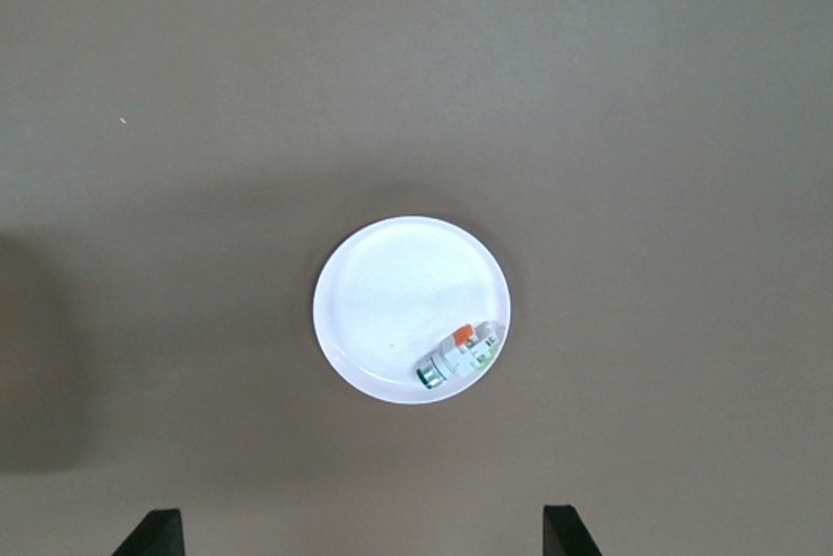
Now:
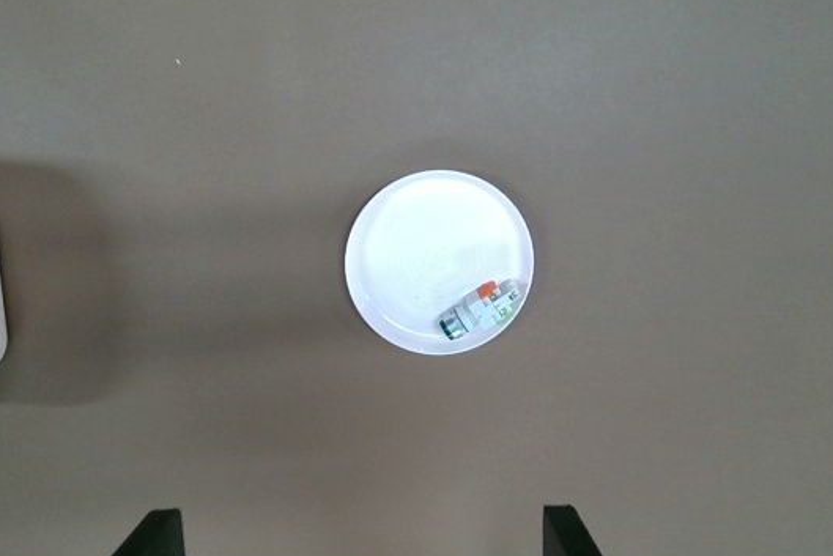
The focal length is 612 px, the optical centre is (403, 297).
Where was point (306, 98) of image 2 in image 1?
[260, 149]
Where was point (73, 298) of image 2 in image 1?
[37, 368]
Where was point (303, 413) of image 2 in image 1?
[284, 468]
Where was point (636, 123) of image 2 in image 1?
[608, 152]
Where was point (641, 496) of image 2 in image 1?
[638, 529]
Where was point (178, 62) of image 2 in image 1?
[123, 121]
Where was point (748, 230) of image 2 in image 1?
[733, 255]
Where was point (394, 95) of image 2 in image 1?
[351, 140]
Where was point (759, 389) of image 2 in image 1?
[754, 415]
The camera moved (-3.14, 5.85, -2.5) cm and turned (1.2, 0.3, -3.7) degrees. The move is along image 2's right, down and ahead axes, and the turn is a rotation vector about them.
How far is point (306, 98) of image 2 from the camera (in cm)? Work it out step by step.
Same point in image 1: (260, 149)
Lens distortion: small
Corrected for the turn = (260, 149) rotated by (-1.2, -0.3, 3.7) degrees = (267, 153)
Parallax in y = 153 - 98 = 55 px
Pixels from centre = 153 - 297 = -144 px
Depth = (focal length * move down - pixels from centre * move ahead) / parallax = (612 * 5.85 - (-144) * (-2.5)) / 55 = (3580.2 - 360) / 55 = 3220.2 / 55 = 58.5 cm
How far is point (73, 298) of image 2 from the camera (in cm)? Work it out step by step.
Same point in image 1: (37, 368)
Lens distortion: small
Corrected for the turn = (37, 368) rotated by (-1.2, -0.3, 3.7) degrees = (28, 357)
Parallax in y = 357 - 298 = 59 px
Pixels from centre = 357 - 297 = 60 px
Depth = (focal length * move down - pixels from centre * move ahead) / parallax = (612 * 5.85 - 60 * (-2.5)) / 59 = (3580.2 - (-150)) / 59 = 3730.2 / 59 = 63.2 cm
